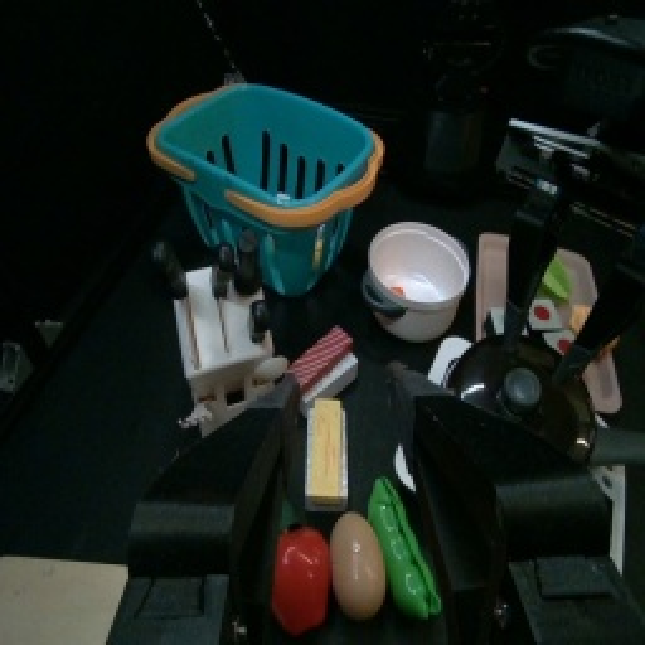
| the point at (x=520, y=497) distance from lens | 7 cm |
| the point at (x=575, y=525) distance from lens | 7 cm |
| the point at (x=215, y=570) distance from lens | 7 cm |
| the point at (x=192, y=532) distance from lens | 7 cm |
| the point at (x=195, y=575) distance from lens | 7 cm |
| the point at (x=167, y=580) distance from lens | 7 cm |
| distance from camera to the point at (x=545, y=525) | 7 cm |
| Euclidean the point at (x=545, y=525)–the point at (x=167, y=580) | 7 cm |
